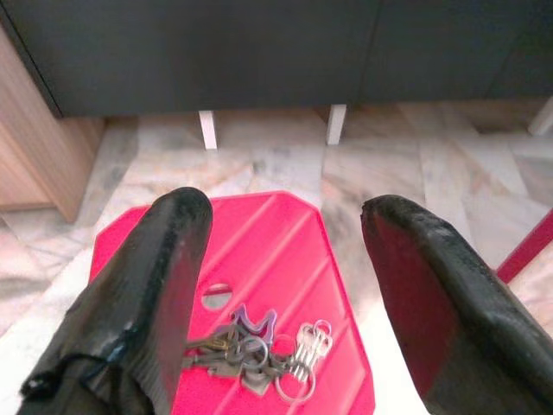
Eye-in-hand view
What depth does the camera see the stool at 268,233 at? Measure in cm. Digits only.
42.3
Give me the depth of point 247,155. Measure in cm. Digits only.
121.1
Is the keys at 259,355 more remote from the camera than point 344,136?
no
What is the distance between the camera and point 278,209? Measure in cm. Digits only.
44.5
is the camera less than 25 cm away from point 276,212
no
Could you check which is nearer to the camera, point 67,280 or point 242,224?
point 242,224
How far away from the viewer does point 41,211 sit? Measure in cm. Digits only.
100.4
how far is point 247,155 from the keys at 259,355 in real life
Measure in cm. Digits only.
94.4
